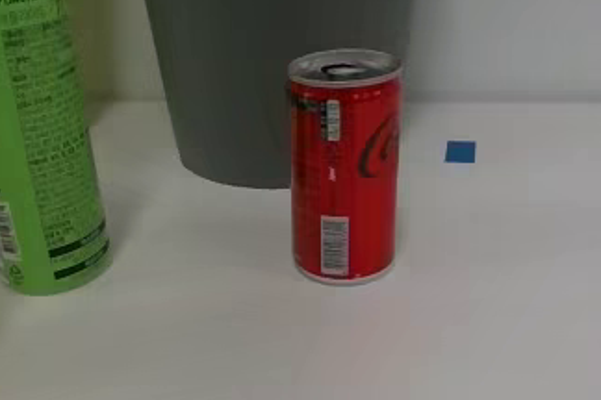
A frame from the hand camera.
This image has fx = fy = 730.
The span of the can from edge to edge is 5 centimeters.
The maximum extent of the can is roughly 11 centimeters.
